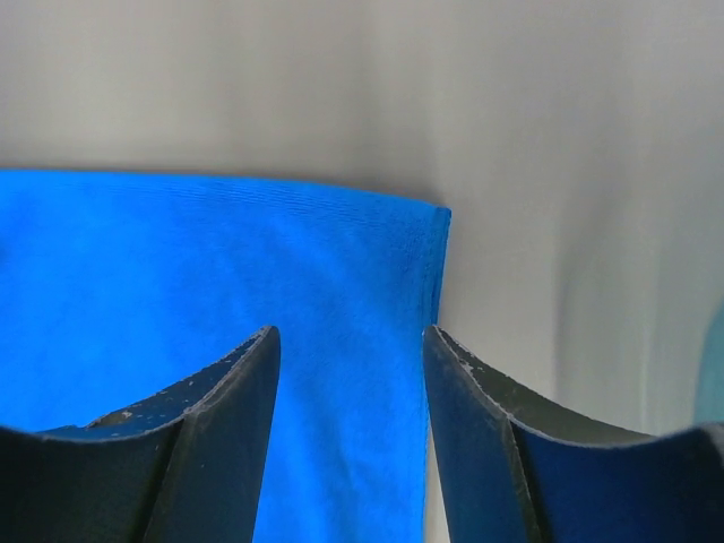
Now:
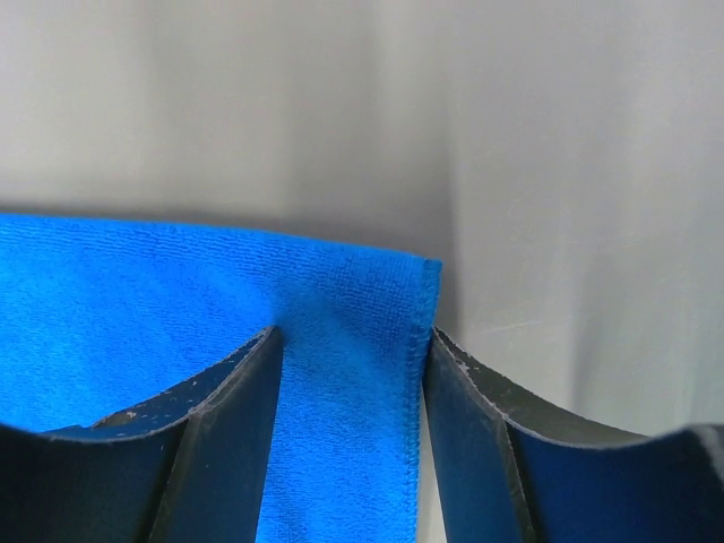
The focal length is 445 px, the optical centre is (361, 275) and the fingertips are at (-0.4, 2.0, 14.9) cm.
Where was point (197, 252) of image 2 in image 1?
[259, 200]
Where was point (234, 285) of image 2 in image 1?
[287, 224]
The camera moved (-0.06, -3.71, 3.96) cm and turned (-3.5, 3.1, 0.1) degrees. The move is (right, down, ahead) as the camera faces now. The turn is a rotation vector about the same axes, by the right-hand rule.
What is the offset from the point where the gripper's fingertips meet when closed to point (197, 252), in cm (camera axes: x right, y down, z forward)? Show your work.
Same point in image 1: (259, 200)
Lens distortion: small
Corrected for the turn = (259, 200) rotated by (3.5, -3.1, -0.1) degrees = (232, 171)
Parallax in y = 171 − 252 = -81 px
Pixels from centre = 171 − 275 = -104 px
Depth = (focal length × move down − pixels from centre × move ahead) / parallax = (445 × (-3.71) − (-104) × 3.96) / (-81) = (-1650.95 − (-411.84)) / (-81) = -1239.11 / (-81) = 15.3 cm
Right of the camera = (x − centre x) × depth / focal length = (197 − 361) × 15.3 / 445 = -5.6 cm
Down from the camera = (y − centre y) × depth / focal length = (252 − 275) × 15.3 / 445 = -0.8 cm
Offset = (right, down, depth) − fingertips = (-5.6, -0.8, 15.3) − (-0.4, 2.0, 14.9) = (-5.2, -2.8, 0.4) cm
Between the fingers? no
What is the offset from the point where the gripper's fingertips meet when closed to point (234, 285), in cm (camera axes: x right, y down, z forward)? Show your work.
Same point in image 1: (287, 224)
Lens distortion: small
Corrected for the turn = (287, 224) rotated by (3.5, -3.1, -0.1) degrees = (261, 196)
Parallax in y = 196 − 285 = -89 px
Pixels from centre = 196 − 275 = -79 px
Depth = (focal length × move down − pixels from centre × move ahead) / parallax = (445 × (-3.71) − (-79) × 3.96) / (-89) = (-1650.95 − (-312.84)) / (-89) = -1338.11 / (-89) = 15.0 cm
Right of the camera = (x − centre x) × depth / focal length = (234 − 361) × 15.0 / 445 = -4.3 cm
Down from the camera = (y − centre y) × depth / focal length = (285 − 275) × 15.0 / 445 = 0.3 cm
Offset = (right, down, depth) − fingertips = (-4.3, 0.3, 15.0) − (-0.4, 2.0, 14.9) = (-3.9, -1.7, 0.1) cm
Between the fingers? maybe
